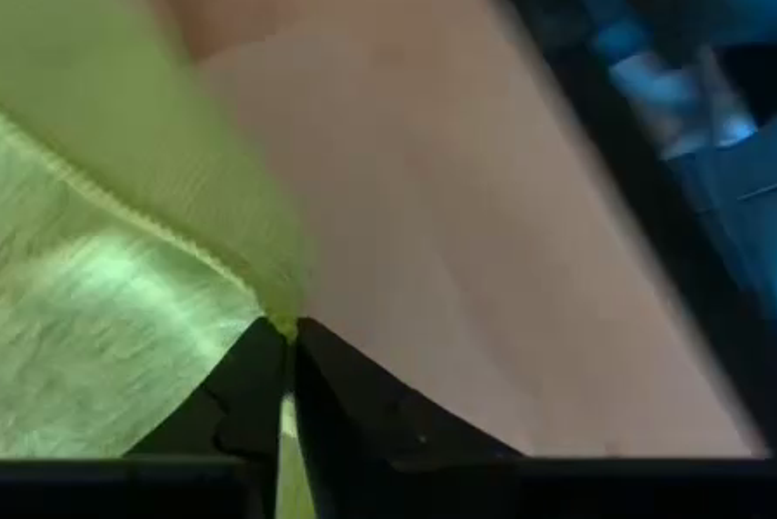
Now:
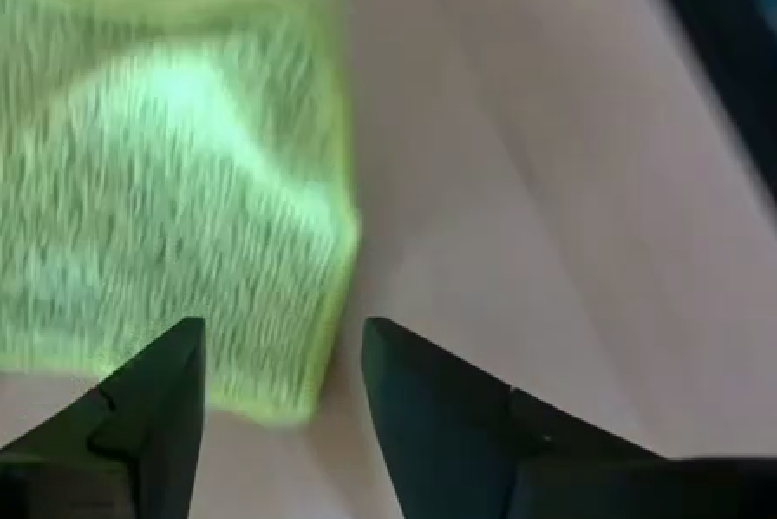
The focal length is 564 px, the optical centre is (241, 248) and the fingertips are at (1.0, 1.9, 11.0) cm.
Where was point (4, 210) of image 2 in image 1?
out of view
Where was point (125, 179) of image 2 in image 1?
[96, 358]
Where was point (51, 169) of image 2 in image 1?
[21, 345]
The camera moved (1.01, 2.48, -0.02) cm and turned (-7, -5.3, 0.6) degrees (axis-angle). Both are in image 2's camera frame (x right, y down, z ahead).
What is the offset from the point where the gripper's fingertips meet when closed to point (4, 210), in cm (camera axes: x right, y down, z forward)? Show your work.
In image 1: out of view, so can't triangulate
Depth ≈ 14.8 cm
Right of the camera = (x − centre x) × depth / focal length = (4 − 241) × 14.8 / 564 = -6.2 cm
Down from the camera = (y − centre y) × depth / focal length = (210 − 248) × 14.8 / 564 = -1.0 cm
Offset = (right, down, depth) − fingertips = (-6.2, -1.0, 14.8) − (1.0, 1.9, 11.0) = (-7.2, -2.9, 3.8) cm
Between the fingers? no
